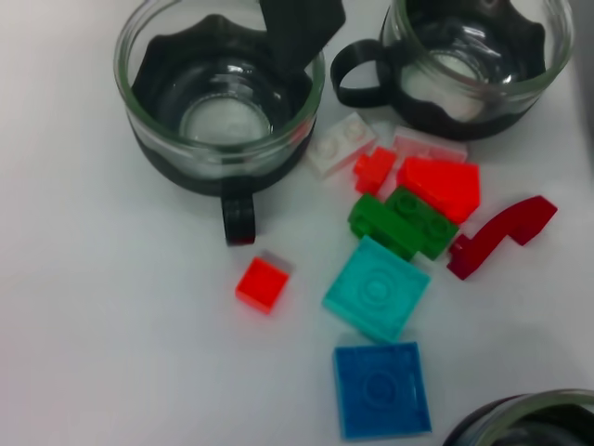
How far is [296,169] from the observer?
0.799 ft

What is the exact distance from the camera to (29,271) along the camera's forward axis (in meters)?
0.21

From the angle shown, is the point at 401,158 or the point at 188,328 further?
the point at 401,158

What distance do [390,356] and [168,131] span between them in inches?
4.49

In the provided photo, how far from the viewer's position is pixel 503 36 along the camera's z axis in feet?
0.83

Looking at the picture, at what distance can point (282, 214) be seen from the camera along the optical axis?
23.6cm

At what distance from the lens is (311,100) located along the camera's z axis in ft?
0.65

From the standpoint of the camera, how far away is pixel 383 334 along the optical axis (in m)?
0.21

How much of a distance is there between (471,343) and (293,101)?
0.12 meters

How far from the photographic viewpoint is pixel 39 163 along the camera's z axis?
0.23 metres

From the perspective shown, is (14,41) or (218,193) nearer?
(218,193)

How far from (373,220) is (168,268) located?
0.08 m

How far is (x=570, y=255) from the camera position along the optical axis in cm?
24.4

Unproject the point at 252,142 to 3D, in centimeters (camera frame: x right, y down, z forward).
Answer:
(-1.7, -2.8, 19.1)

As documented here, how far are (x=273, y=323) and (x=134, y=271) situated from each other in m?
0.06

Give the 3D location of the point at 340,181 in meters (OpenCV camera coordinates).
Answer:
(0.016, -0.019, 0.244)

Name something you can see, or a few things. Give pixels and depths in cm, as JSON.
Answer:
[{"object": "blue block", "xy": [381, 388], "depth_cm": 20.5}]
